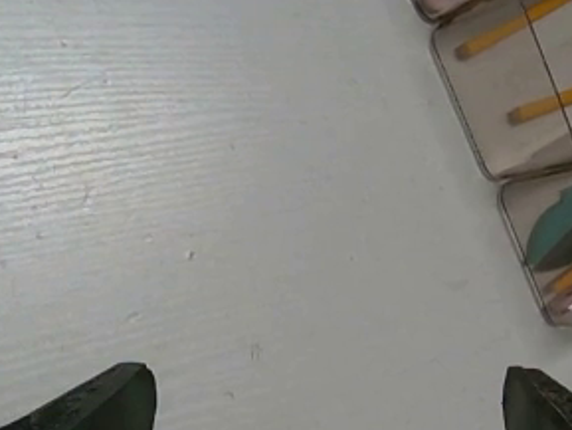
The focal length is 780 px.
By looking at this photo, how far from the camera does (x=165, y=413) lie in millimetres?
286

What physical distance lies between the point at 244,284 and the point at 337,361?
52 millimetres

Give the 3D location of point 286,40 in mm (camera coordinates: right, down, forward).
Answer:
(1, -70, 327)

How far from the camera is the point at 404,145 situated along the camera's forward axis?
1.130 feet

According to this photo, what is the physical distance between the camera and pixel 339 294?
0.323 metres

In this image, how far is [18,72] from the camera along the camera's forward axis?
0.924 ft

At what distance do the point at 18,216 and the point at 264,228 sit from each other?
0.091m

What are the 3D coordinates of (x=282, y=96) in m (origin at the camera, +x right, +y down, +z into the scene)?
(-0.001, -0.047, 0.323)

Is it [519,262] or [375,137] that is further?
[519,262]

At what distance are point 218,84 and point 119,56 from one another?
1.51 inches

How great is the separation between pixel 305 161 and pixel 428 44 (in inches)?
3.36

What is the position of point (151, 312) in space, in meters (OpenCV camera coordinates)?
(-0.049, 0.036, 0.289)

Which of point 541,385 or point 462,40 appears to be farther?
point 462,40

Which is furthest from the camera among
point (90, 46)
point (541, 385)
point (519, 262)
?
point (519, 262)

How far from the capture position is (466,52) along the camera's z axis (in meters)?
0.339

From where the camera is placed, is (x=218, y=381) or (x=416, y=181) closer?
(x=218, y=381)

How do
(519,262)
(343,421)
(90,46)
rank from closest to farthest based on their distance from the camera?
1. (90,46)
2. (343,421)
3. (519,262)

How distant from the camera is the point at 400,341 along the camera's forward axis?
33.2cm

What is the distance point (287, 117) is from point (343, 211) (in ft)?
0.145

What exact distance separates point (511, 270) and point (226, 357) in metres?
0.148

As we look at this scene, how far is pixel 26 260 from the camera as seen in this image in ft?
0.899

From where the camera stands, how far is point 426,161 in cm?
34.9

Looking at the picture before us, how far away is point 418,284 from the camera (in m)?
0.339
